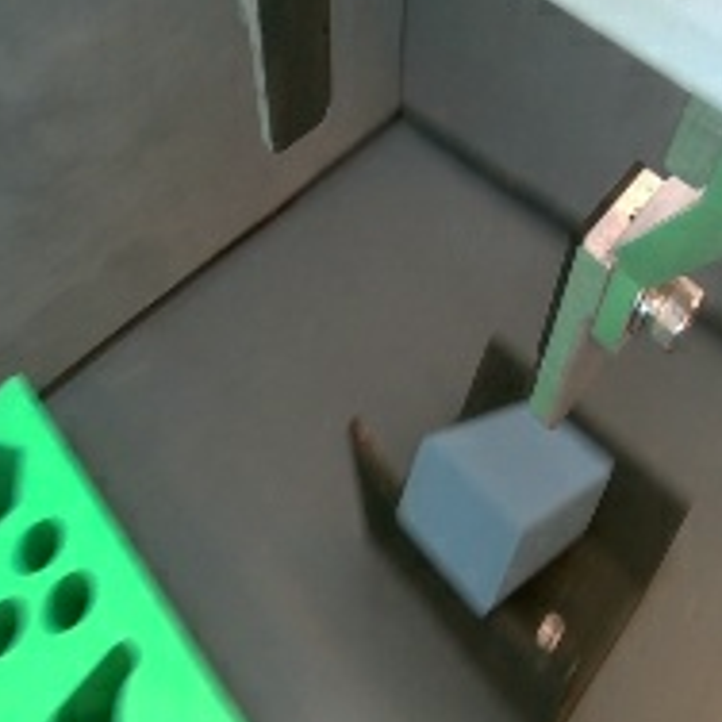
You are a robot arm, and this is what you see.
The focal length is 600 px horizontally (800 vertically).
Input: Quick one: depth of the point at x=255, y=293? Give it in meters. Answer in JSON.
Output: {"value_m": 0.435}
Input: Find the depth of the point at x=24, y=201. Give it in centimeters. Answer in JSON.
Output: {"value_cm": 39.9}
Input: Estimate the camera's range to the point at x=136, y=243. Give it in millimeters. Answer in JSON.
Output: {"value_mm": 426}
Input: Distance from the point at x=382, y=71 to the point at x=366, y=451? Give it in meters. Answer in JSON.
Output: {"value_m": 0.319}
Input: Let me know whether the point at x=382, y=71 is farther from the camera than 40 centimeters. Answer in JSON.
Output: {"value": true}
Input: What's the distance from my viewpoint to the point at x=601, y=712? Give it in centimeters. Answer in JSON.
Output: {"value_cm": 27.0}
